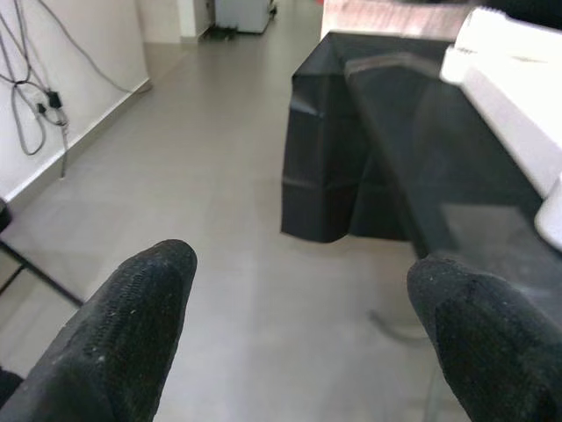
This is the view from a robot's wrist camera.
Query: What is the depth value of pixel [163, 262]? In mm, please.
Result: Somewhere near 83 millimetres.
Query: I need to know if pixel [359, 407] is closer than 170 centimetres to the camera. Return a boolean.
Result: True
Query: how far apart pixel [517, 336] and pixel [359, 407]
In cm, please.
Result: My estimate is 84.6 centimetres.
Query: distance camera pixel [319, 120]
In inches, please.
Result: It's roughly 30.0 inches from the lens.
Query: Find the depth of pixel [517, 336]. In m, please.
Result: Somewhere near 0.064 metres.
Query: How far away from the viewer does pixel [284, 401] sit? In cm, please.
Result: Its depth is about 80.0 centimetres.
